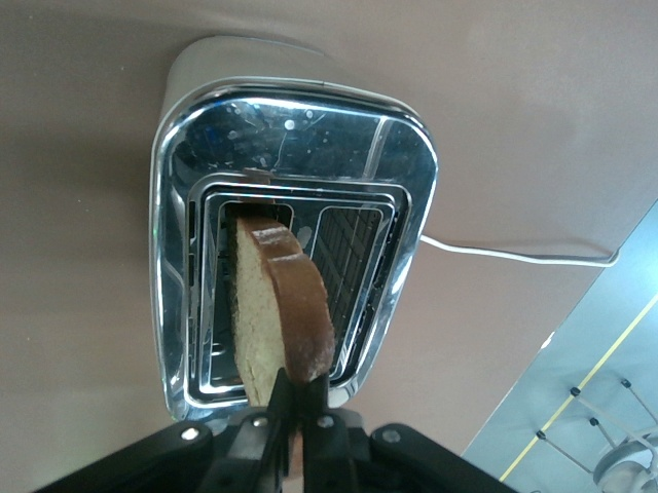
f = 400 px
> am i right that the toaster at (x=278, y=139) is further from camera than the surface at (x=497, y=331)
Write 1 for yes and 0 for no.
0
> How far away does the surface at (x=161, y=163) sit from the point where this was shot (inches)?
~7.0 in
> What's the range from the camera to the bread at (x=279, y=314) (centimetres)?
~15.0 cm
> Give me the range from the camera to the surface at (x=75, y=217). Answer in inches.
~14.0 in
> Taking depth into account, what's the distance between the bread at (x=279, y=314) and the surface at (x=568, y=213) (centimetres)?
~52.5 cm
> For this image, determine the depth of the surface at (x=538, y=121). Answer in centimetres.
~44.4 cm
